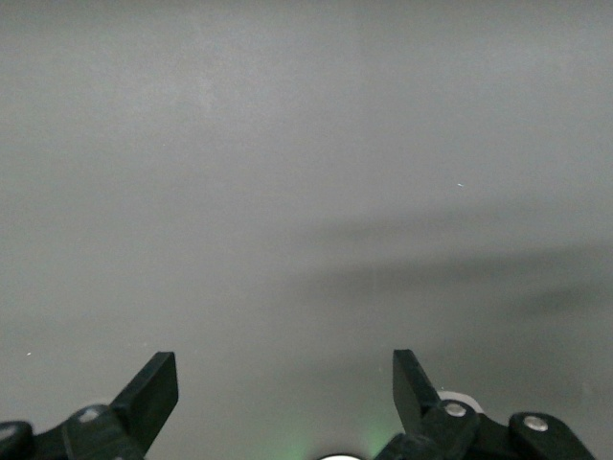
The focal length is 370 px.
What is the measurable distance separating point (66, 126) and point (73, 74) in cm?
6.9

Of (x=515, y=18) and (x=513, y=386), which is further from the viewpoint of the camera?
(x=513, y=386)

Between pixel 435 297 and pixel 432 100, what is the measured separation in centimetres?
29.8

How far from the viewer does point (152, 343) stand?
590 millimetres

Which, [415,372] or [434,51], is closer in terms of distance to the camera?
[415,372]

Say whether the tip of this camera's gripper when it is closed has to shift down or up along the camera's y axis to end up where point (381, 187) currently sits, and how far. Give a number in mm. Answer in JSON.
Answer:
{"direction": "up", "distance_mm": 131}

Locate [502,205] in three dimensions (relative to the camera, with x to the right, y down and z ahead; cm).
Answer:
(29.0, -4.3, 55.6)

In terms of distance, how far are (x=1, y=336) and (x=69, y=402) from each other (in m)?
0.15

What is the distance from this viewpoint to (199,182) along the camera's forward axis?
1.745 feet

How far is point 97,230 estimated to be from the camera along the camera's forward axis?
0.54m

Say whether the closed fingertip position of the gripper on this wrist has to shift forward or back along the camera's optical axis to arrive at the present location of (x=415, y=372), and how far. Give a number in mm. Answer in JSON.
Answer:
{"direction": "back", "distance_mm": 37}

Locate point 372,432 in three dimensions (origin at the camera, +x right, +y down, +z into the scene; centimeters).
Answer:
(10.9, 34.7, 64.5)

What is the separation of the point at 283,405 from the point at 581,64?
0.68 m

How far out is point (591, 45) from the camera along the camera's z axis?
0.51m

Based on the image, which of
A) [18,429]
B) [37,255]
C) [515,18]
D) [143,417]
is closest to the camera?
[18,429]

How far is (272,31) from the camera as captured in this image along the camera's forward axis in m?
0.49

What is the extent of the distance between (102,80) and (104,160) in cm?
10.7

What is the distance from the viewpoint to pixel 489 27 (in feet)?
1.63

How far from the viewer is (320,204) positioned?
0.55 m

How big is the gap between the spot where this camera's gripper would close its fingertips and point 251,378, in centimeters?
48.8

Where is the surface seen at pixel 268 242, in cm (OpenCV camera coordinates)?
(-6.1, 1.3, 55.7)

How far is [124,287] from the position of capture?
566 mm

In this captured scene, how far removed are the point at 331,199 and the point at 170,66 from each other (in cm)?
28.4

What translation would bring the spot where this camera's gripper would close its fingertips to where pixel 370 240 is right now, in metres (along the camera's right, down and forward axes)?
(0.102, -0.053, 0.397)

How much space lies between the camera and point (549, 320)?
605 mm

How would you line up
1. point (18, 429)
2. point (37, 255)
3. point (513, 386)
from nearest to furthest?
point (18, 429) < point (37, 255) < point (513, 386)

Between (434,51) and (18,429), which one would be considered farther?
(434,51)
